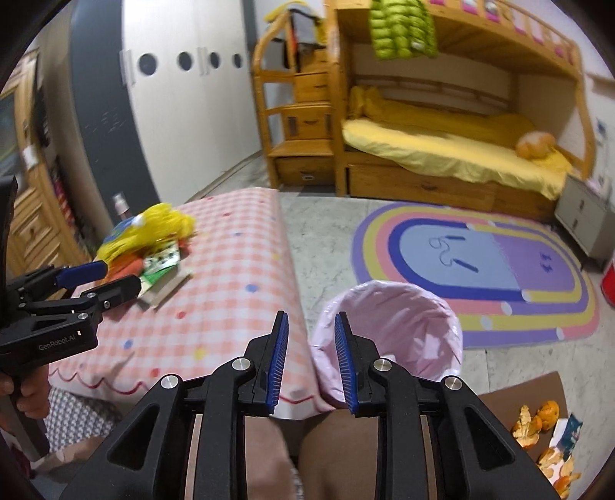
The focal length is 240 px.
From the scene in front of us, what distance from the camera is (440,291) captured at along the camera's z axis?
770 millimetres

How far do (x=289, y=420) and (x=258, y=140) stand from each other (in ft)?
8.67

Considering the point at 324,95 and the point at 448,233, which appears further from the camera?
the point at 324,95

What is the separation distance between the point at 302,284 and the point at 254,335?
0.64m

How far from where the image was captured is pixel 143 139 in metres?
1.01

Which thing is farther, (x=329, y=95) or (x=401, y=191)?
(x=329, y=95)

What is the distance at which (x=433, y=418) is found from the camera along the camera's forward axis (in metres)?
0.06

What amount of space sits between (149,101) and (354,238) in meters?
1.47

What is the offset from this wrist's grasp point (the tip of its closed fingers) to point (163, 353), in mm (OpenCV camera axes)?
(-164, 66, 83)

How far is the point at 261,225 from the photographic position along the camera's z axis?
0.42 m

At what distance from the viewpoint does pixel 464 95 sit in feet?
5.45

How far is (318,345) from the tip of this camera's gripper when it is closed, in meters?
0.26

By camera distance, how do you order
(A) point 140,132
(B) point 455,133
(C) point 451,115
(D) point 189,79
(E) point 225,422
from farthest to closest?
(C) point 451,115
(B) point 455,133
(D) point 189,79
(A) point 140,132
(E) point 225,422

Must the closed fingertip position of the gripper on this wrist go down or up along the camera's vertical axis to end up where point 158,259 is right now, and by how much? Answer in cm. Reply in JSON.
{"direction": "up", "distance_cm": 3.9}

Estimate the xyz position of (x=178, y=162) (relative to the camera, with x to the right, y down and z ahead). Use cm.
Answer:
(-90.6, -67.9, 133.7)

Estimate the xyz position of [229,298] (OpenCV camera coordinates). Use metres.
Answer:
(-0.098, 0.044, 0.273)

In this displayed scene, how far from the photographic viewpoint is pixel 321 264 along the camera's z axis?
0.95 metres

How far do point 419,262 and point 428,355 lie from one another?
1.833 feet

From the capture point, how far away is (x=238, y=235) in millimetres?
382

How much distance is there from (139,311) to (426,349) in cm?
51.8

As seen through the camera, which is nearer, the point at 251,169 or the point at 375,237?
the point at 375,237

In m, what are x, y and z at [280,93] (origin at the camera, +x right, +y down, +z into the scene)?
(-0.355, -1.942, 2.224)

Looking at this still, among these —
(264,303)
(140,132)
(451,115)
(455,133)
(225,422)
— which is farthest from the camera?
(451,115)

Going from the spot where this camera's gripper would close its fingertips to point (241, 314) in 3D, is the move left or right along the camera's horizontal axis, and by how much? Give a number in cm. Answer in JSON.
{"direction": "left", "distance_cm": 7.9}

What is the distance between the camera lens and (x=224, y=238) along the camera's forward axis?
0.38 meters

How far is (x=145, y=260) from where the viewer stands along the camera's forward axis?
0.29 m

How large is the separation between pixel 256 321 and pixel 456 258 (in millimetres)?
943
